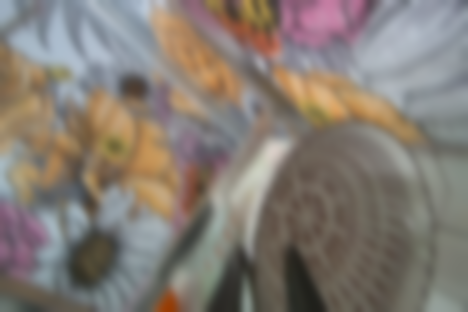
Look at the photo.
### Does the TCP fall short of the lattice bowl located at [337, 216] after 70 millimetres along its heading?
no

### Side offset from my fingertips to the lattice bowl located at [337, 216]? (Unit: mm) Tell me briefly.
I'd say 51 millimetres right.

